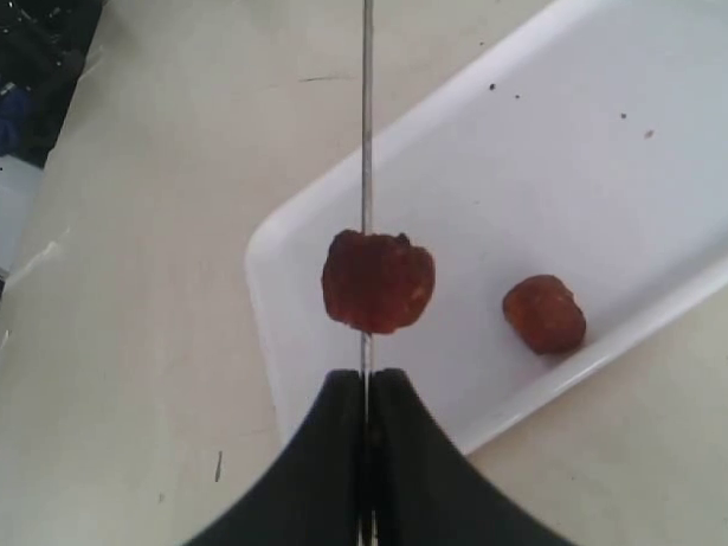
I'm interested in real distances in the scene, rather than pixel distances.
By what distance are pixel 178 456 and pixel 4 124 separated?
3.873ft

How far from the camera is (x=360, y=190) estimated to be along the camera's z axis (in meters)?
0.32

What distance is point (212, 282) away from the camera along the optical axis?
353 millimetres

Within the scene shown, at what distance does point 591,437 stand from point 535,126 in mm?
154

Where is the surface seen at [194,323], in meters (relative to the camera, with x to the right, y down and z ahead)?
(-0.097, 0.029, 0.335)

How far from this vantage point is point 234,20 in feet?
2.29

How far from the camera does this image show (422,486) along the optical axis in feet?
0.25

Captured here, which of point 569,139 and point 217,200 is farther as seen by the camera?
point 217,200

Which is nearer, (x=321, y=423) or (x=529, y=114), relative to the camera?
(x=321, y=423)

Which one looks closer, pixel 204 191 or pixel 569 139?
pixel 569 139

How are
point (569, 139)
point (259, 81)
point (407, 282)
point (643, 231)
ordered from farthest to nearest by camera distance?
1. point (259, 81)
2. point (569, 139)
3. point (643, 231)
4. point (407, 282)

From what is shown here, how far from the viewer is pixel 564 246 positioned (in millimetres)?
223

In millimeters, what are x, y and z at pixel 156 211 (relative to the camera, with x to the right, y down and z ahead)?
(-166, -50, 468)

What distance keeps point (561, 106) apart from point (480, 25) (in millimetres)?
122

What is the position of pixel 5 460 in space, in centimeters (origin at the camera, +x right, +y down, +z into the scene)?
(-21.6, 11.3, 35.9)

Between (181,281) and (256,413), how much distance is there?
14.3 cm

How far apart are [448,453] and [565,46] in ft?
0.90

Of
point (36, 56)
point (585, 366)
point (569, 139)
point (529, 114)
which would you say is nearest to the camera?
point (585, 366)

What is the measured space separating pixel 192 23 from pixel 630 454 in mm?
835

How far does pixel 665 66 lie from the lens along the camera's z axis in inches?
9.93

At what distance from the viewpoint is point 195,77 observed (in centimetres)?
64.1

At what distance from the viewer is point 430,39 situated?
391 mm

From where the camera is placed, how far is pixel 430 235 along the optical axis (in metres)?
0.27
